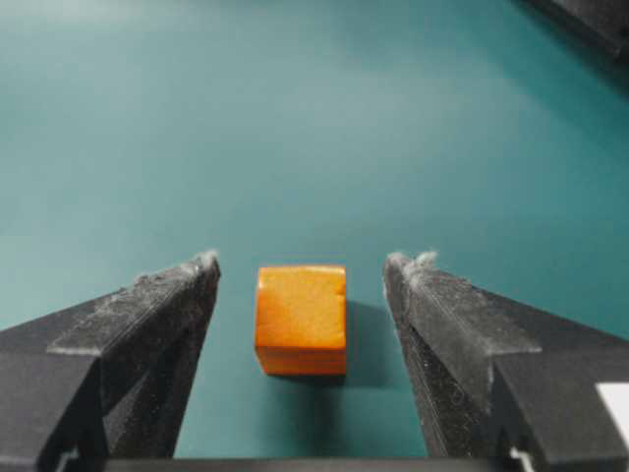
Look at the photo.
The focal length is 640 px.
How far does the single block at x=300, y=320 lie from the point of view of this shot? -> It's roughly 0.159m from the lens.
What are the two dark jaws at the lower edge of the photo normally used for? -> Gripping and holding objects
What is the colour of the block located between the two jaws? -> Orange
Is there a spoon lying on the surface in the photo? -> No, there is not.
